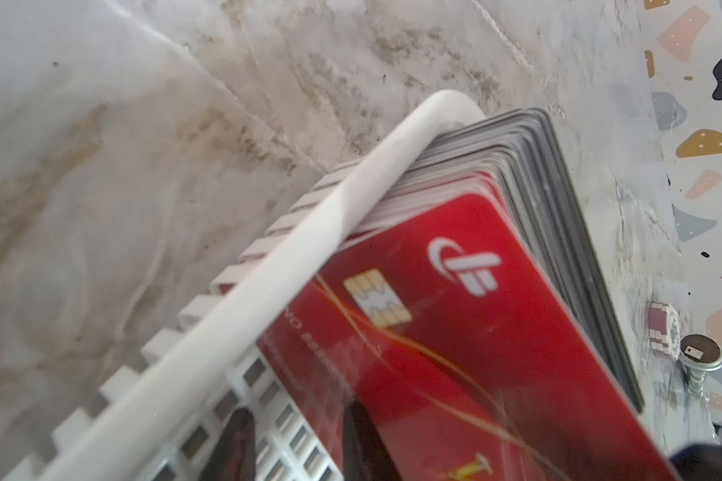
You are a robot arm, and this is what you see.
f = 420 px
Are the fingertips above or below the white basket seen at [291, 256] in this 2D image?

below

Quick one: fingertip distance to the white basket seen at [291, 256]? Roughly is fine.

51 millimetres

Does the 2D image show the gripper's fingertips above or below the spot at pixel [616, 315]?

below

